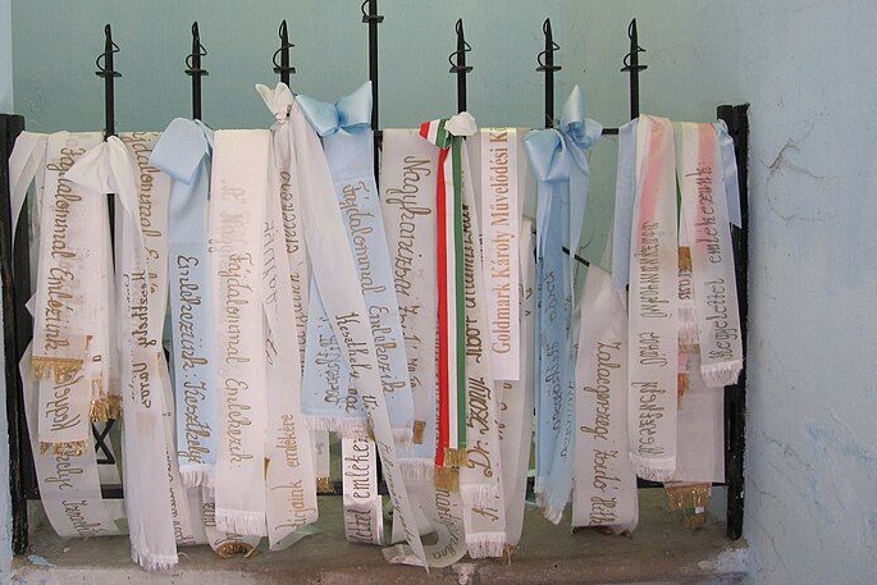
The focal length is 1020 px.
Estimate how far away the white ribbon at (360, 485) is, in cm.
235.0
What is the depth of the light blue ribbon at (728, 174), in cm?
225.6
